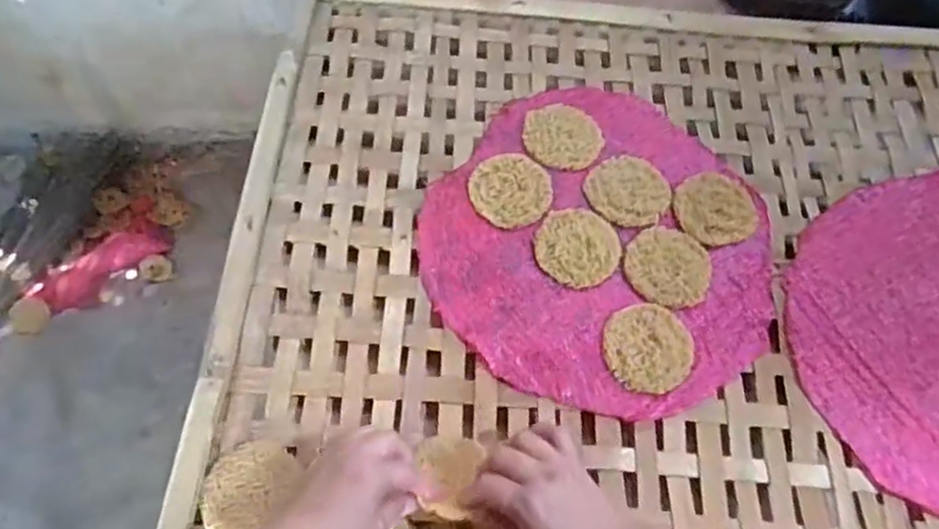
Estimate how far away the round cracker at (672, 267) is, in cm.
62.9
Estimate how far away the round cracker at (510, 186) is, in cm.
65.5
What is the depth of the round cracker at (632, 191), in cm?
66.1
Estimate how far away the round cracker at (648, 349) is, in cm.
59.6
